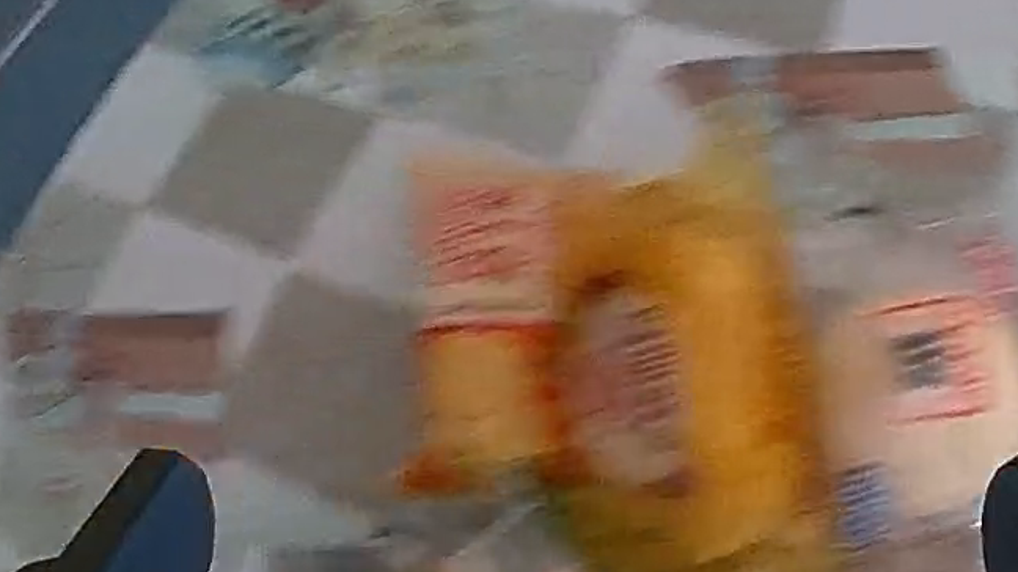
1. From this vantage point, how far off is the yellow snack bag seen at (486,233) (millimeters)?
249
